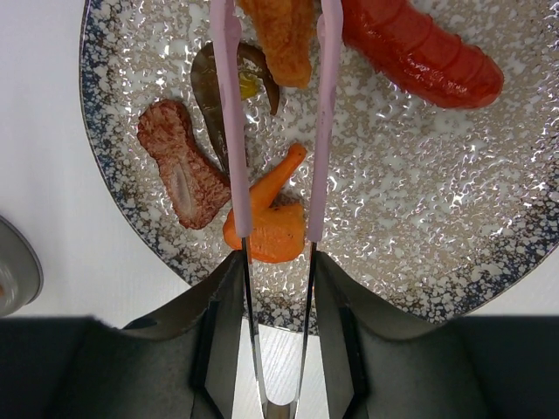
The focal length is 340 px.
- Check which of the red sausage and pixel <207, 271> is farther from the camera.
- Pixel <207, 271>.
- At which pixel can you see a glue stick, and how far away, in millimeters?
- This photo doesn't show any glue stick.
- Can you tell me whether the ribbed brown-red chunk or pixel <368, 311> is closer to the camera?
- Pixel <368, 311>.
